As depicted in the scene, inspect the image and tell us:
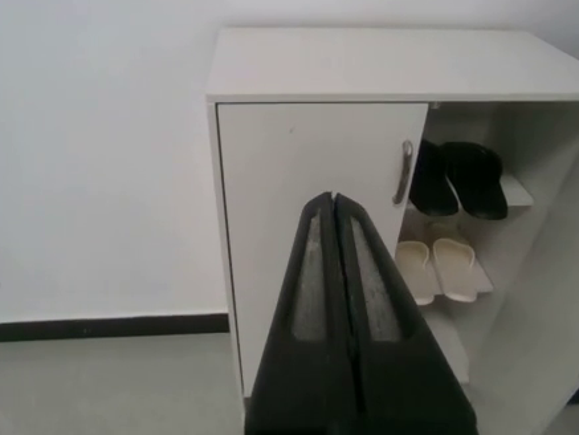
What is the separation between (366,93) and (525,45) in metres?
0.36

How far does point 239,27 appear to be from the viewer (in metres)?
0.73

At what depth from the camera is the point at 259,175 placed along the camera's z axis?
0.55 meters

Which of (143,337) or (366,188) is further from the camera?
(143,337)

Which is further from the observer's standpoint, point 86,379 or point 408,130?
point 86,379

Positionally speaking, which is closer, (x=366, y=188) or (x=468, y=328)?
(x=366, y=188)

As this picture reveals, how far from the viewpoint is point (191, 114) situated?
0.82 m

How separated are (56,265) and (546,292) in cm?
102.1

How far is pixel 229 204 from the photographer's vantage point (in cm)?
57.2

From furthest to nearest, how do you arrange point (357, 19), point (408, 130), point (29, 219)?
point (29, 219) > point (357, 19) > point (408, 130)

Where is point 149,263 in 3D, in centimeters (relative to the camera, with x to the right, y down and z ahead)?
(-33.2, 10.8, 104.0)

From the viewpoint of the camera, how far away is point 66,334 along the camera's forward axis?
3.806ft

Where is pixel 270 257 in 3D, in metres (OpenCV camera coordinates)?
(-0.027, 0.060, 0.645)

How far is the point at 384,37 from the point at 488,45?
6.30 inches

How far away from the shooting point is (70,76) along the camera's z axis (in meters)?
0.76

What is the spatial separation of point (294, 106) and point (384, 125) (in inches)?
4.52

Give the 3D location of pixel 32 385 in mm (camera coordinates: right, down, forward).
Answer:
(-640, 418, 1086)

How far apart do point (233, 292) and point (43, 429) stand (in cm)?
71.0

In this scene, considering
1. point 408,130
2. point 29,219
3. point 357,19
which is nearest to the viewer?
point 408,130

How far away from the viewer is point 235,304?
0.69 meters

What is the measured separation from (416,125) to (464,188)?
0.871 ft

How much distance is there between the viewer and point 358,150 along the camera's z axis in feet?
1.80

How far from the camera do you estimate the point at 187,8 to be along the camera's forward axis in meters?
0.71
